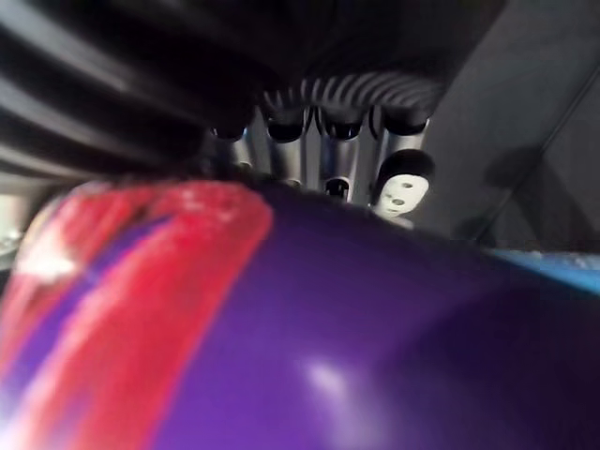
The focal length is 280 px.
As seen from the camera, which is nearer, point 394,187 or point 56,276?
point 56,276

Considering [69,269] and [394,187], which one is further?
[394,187]

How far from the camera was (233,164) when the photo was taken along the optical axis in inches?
3.63

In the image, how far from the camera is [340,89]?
0.067m

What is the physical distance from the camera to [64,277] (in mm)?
60

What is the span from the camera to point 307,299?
0.054 m

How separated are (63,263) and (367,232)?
66 mm

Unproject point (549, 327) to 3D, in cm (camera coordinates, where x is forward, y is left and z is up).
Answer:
(5.2, -4.7, -1.7)

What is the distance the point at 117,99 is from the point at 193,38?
17mm

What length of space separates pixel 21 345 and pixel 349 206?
77 millimetres

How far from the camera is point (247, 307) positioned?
5.4cm

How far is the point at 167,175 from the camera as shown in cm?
6.9

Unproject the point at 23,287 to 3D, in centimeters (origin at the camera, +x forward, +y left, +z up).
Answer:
(6.1, 5.8, -1.1)

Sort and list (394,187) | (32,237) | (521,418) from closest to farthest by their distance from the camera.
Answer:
(521,418) → (32,237) → (394,187)

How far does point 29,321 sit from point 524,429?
0.091m

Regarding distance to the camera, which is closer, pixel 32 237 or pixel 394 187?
pixel 32 237

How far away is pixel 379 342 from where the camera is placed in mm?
49

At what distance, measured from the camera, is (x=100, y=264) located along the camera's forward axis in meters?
0.060

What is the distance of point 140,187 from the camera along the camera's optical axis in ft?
0.217

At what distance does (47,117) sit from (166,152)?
20 millimetres

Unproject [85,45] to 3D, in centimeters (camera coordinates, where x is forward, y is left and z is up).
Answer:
(4.3, 3.2, 3.0)

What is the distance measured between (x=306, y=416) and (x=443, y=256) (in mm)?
42

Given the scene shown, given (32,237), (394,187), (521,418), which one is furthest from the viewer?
(394,187)
